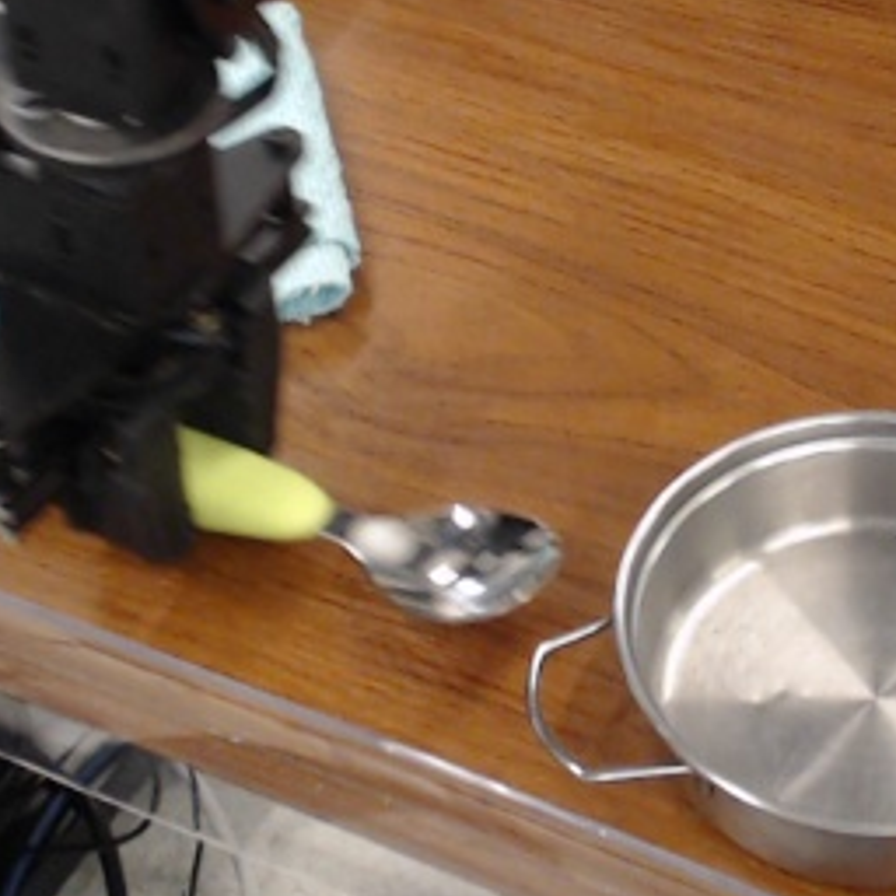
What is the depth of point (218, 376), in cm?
45.6
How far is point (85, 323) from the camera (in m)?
0.406
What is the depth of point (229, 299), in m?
0.439
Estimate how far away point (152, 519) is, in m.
0.430
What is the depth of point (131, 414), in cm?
41.0
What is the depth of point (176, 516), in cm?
44.1
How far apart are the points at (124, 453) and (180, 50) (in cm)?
8.3
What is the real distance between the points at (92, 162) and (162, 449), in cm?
7.1
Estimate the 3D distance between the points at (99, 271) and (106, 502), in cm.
6.3
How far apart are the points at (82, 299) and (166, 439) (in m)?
0.033
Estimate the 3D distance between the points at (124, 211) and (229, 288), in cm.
5.7
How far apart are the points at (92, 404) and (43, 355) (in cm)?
1.5
